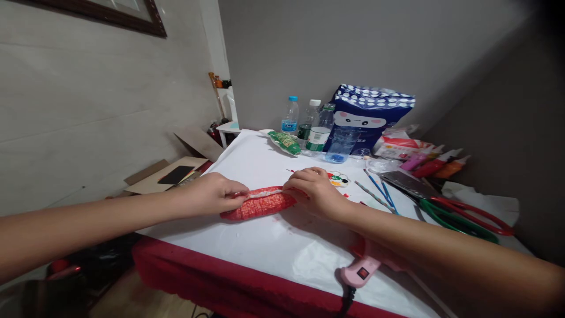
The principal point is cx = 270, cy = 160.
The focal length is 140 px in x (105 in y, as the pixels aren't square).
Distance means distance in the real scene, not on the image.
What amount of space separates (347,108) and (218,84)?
2.144m

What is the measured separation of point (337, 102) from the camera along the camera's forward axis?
1.350 ft

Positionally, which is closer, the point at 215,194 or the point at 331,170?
the point at 215,194

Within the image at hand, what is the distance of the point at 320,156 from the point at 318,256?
1.263 ft

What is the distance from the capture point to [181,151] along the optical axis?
5.222ft

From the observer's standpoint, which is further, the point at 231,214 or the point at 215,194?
the point at 231,214

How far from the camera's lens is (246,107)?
64.2 centimetres

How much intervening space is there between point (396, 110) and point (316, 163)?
0.972 feet

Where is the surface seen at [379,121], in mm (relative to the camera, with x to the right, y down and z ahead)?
(329, -156, 419)

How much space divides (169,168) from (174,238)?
150.8 cm

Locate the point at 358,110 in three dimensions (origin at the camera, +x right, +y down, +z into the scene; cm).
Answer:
(25.5, -19.2, 40.6)

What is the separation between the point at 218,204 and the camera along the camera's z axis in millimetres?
192

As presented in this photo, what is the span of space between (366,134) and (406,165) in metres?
0.191

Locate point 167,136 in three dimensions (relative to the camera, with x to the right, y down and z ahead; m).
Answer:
(-1.123, -0.329, 1.489)

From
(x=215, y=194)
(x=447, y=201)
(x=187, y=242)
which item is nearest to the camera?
(x=215, y=194)

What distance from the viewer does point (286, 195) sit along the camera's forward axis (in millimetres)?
277

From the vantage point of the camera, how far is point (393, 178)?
0.418 metres

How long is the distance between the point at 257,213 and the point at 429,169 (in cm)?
52.7

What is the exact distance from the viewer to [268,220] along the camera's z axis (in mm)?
283

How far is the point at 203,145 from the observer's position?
5.860 feet

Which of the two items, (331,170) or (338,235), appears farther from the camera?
(331,170)

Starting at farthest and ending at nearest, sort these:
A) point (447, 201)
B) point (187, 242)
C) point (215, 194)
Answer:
point (447, 201) → point (187, 242) → point (215, 194)

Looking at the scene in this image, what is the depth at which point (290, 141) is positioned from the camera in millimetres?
496
